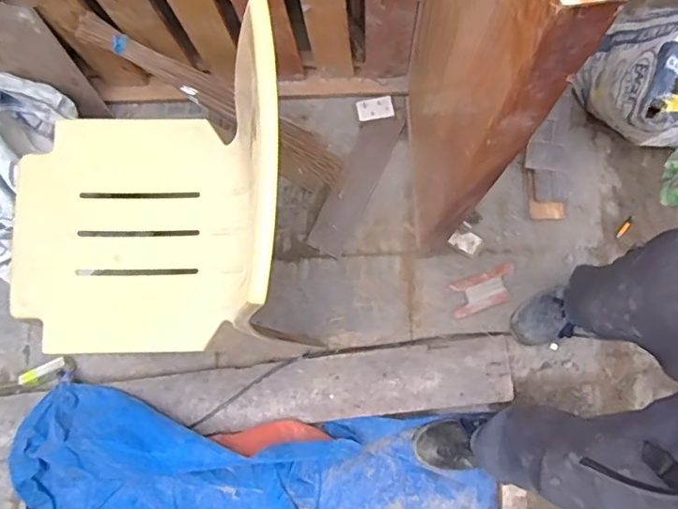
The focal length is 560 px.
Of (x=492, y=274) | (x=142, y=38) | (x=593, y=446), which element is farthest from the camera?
(x=492, y=274)

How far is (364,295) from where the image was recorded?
1305mm

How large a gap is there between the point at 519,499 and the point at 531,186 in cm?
67.4

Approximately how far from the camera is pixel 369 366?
1233 millimetres

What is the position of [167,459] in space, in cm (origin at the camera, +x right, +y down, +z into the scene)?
(-33.8, 40.5, 110.9)

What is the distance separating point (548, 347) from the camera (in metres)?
1.26

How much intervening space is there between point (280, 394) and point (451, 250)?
507 millimetres

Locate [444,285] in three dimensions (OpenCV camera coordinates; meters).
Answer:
(0.242, 0.072, 1.289)

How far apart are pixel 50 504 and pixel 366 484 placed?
682 mm

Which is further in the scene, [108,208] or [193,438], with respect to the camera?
[193,438]

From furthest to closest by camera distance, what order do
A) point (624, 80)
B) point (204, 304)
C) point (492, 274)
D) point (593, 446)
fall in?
point (492, 274)
point (624, 80)
point (204, 304)
point (593, 446)

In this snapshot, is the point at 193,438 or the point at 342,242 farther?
the point at 342,242

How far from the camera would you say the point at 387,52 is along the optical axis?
1268 mm

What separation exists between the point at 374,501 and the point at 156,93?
106.7 centimetres

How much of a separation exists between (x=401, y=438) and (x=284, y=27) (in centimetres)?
90.0

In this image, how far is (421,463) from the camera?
48.20 inches

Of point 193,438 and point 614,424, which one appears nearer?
point 614,424

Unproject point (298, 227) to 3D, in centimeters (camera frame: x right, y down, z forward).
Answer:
(-9.7, -6.3, 133.7)

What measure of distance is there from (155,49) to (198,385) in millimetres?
721

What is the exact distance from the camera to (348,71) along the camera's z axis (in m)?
1.33

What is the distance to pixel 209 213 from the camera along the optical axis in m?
0.93

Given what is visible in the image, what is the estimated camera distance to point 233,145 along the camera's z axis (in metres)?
0.93

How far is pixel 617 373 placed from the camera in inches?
49.33
